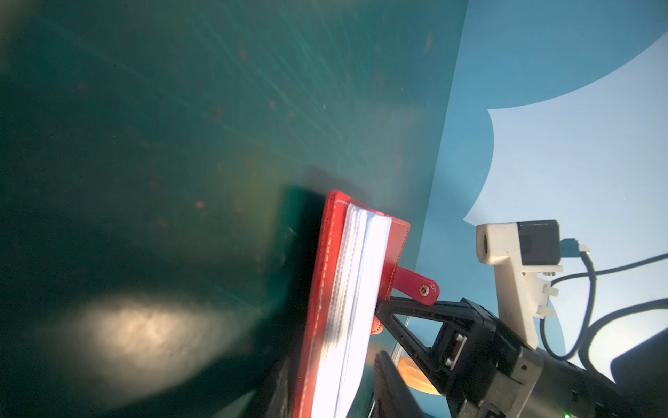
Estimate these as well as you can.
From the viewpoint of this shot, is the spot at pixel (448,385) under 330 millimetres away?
yes
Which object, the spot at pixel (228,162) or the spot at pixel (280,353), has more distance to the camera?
the spot at pixel (280,353)
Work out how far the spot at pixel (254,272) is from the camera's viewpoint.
69 millimetres
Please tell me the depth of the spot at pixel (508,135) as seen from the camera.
430 millimetres
